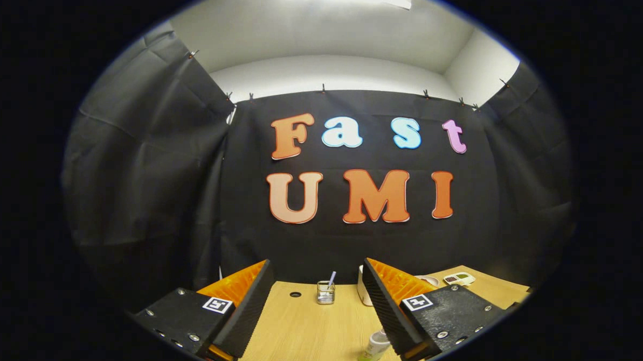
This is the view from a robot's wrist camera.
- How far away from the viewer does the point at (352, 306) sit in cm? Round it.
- about 52 cm
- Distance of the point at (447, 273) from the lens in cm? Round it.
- about 68 cm
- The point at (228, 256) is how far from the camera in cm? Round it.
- about 84 cm
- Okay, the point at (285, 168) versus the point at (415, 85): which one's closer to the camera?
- the point at (285, 168)
